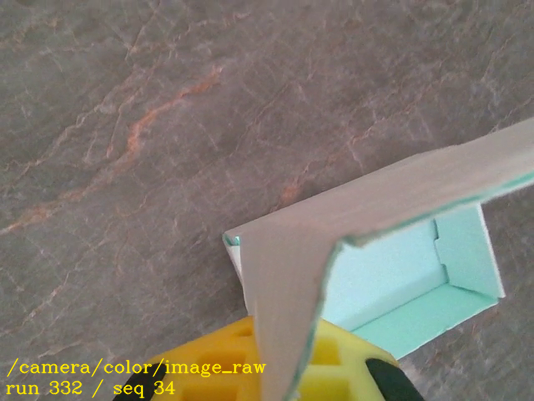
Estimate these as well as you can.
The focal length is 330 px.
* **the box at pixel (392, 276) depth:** 237 mm
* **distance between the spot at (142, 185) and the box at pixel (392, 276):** 187 mm
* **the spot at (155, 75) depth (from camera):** 231 mm
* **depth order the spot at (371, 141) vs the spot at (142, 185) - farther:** the spot at (371, 141)
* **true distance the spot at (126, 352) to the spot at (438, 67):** 324 mm
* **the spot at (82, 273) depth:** 205 mm
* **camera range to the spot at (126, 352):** 204 mm
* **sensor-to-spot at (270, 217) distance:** 231 mm
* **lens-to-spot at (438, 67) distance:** 278 mm
